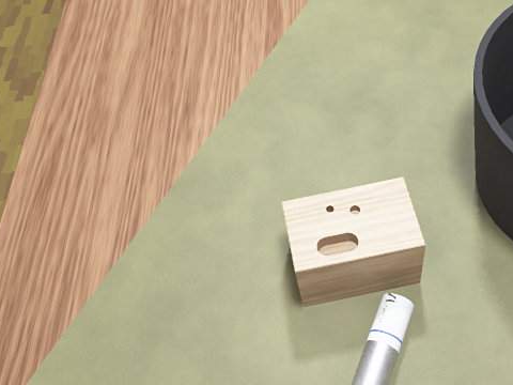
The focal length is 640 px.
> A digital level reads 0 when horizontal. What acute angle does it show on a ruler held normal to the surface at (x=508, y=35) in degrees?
8
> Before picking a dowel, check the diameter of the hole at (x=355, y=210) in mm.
6
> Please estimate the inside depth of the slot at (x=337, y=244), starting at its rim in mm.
10
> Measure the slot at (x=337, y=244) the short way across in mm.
11
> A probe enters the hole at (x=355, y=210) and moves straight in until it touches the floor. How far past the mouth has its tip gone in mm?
5
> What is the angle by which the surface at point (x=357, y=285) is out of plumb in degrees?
0
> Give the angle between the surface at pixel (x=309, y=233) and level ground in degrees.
0
